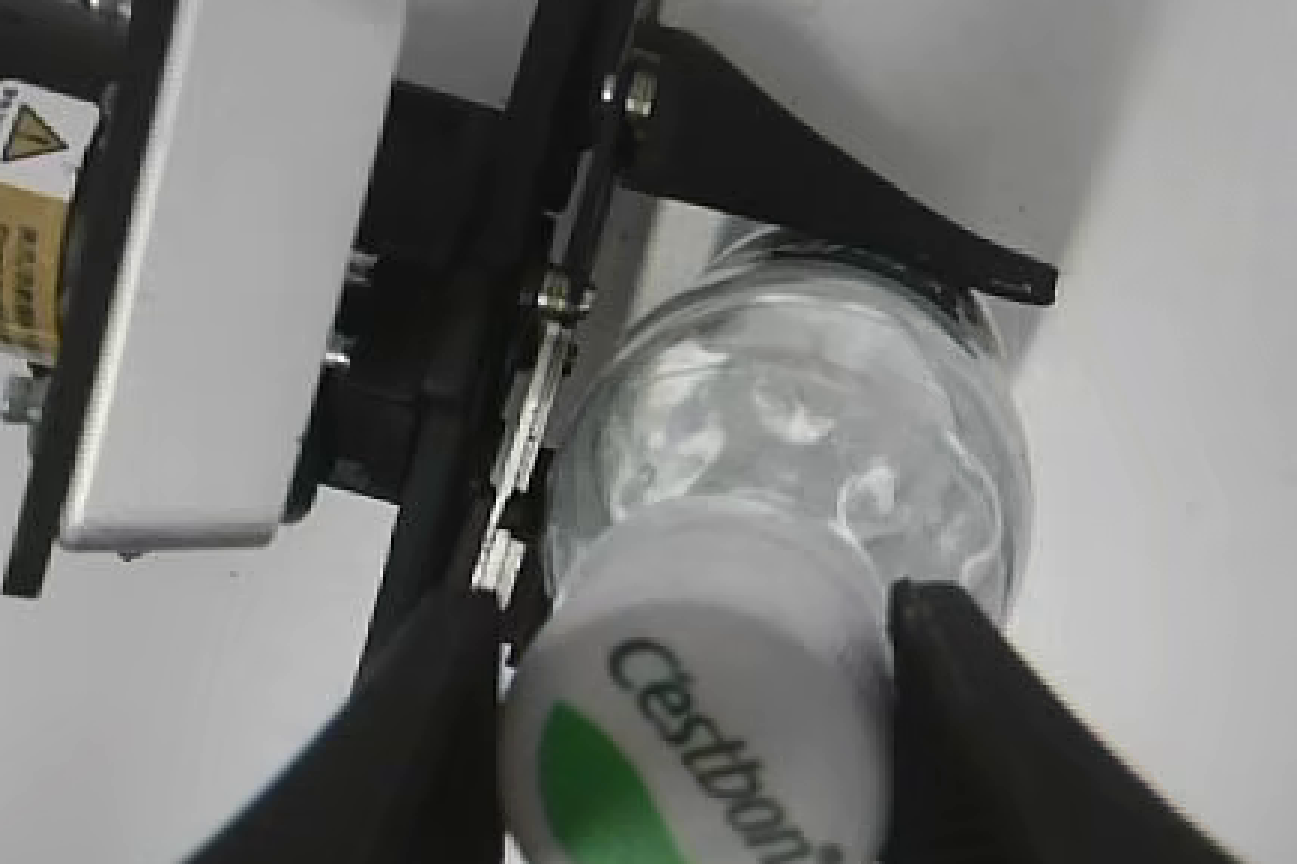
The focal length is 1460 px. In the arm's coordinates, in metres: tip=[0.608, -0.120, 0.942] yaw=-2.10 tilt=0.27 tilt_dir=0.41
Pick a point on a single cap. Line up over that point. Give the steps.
Single cap: at (694, 763)
Going straight down, the gripper lands at: (701, 706)
Gap right in the picture ≈ 0.001 m
Gap up in the picture ≈ -0.002 m
Picture right, in the arm's axes = (cos(yaw), sin(yaw)) = (cos(-2.10), sin(-2.10)) = (-0.505, -0.863)
Picture up, in the arm's axes = (-sin(yaw), cos(yaw)) = (0.863, -0.505)
Move = gap right × picture right + gap up × picture up = 0.001 × (-0.505, -0.863) + (-0.002) × (0.863, -0.505) = (-0.002, 0.000) m
New position = tip + move = (0.608, -0.120) + (-0.002, 0.000) = (0.606, -0.120) m
Length of the move = √((-0.002)² + 0.000²) = 0.002 m
Lined up before the move (within 0.02 m)? 0.002 < 0.02, so yes
